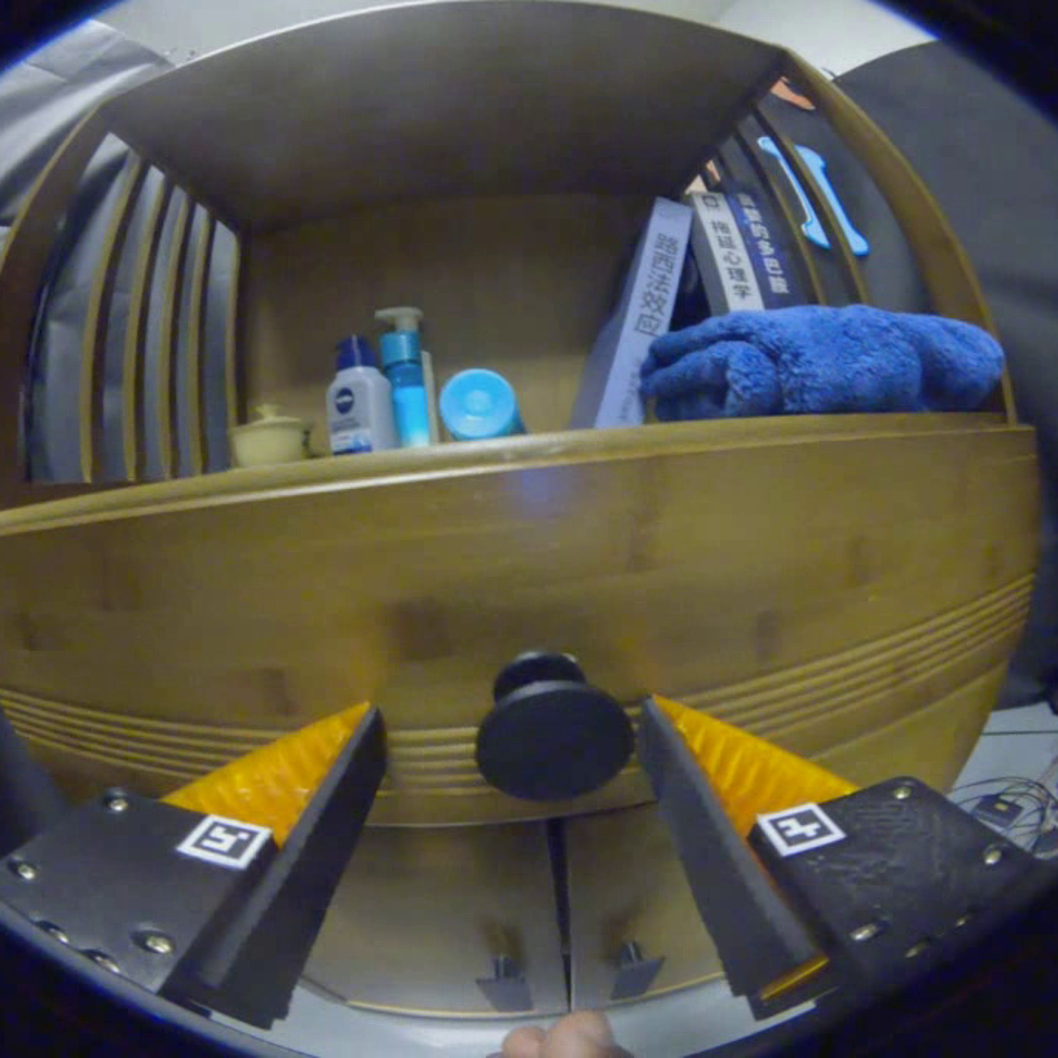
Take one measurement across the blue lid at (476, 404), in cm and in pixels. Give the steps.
Real size ≈ 3.0 cm
Edges: (441, 410), (515, 398)
Size in the image = √((515 − 441)² + (410 − 398)²) = 75 px
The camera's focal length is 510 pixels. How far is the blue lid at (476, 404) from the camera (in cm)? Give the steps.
Depth = focal length × real size ÷ size in the image = 510 × 3.0 ÷ 75 = 20.4 cm
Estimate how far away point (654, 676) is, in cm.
14.6
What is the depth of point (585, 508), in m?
0.135
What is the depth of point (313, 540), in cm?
13.1
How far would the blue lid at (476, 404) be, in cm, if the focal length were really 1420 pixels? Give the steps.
Depth = focal length × real size ÷ size in the image = 1420 × 3.0 ÷ 75 = 56.8 cm
